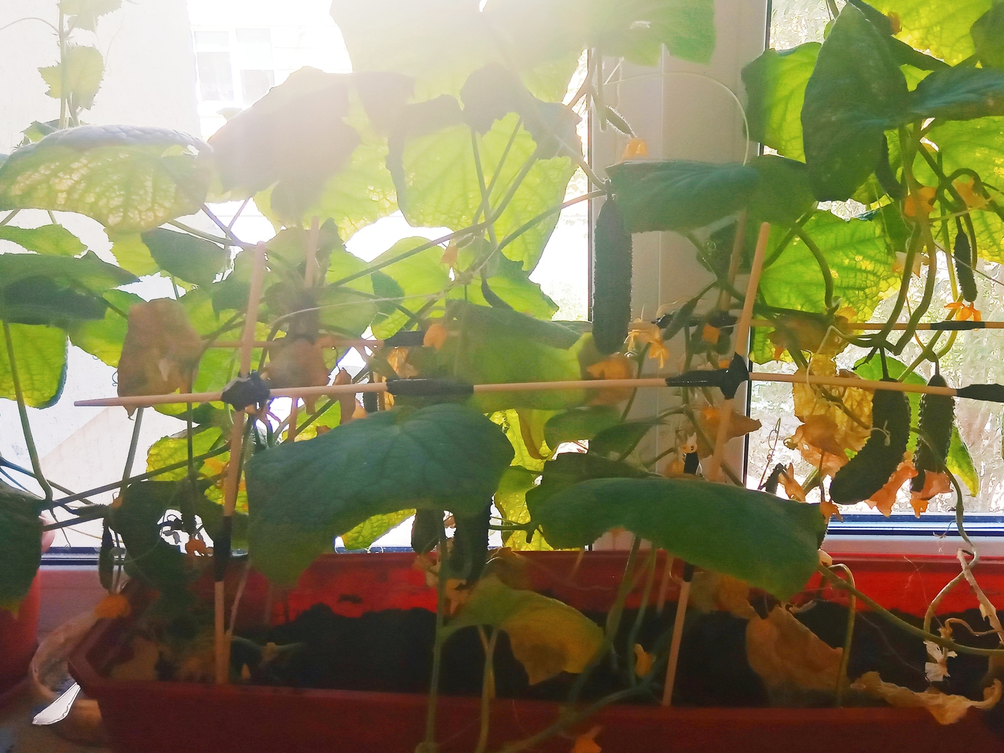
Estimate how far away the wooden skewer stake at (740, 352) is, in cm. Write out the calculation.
Edges: (764, 222), (714, 481)
True size ≈ 18.1 cm
Apparent size = √((764 − 714)² + (481 − 222)²) = 264 px
Focal length ≈ 830 px
Distance = focal length × true size / apparent size = 830 × 18.1 / 264 = 56.9 cm
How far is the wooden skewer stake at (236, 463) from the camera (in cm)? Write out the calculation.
Edges: (258, 242), (217, 682)
True size ≈ 29.9 cm
Apparent size = √((258 − 217)² + (682 − 242)²) = 442 px
Distance = focal length × true size / apparent size = 830 × 29.9 / 442 = 56.1 cm
